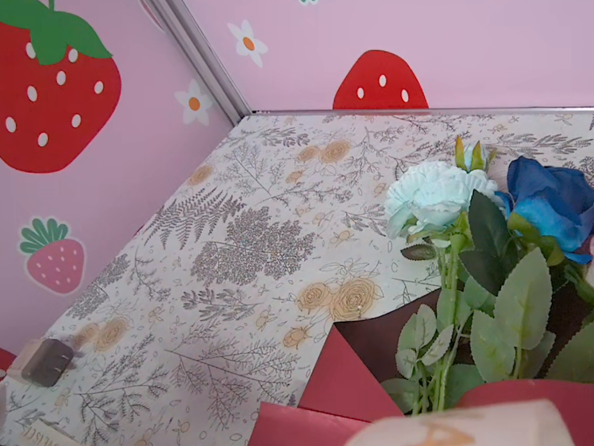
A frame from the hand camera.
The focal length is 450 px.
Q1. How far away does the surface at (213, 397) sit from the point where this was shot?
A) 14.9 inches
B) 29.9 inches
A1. A

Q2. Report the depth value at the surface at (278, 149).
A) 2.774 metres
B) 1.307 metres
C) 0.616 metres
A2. C

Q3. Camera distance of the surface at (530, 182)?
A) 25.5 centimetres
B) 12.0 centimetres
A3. A

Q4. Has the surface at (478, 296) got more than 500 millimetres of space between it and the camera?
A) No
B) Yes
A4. A

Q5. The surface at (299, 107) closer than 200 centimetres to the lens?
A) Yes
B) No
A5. A

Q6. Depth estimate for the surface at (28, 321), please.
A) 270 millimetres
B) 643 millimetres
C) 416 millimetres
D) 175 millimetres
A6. B

